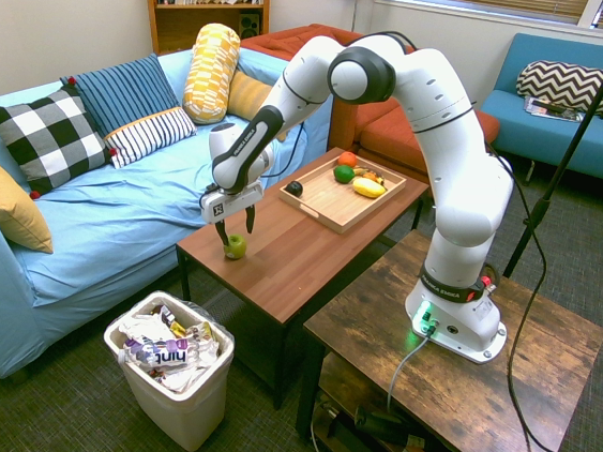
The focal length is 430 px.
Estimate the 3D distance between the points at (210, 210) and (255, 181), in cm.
15.8
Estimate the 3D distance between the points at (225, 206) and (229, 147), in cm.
17.5
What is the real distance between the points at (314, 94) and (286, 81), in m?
0.065
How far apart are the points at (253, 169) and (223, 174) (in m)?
0.075
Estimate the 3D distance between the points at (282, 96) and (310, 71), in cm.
8.4
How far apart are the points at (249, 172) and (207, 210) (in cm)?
20.2
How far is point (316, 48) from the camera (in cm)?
84.0
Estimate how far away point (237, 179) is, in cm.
100.2
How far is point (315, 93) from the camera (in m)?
0.884
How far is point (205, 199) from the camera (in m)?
1.148
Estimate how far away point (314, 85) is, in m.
0.869
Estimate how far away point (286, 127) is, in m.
0.933
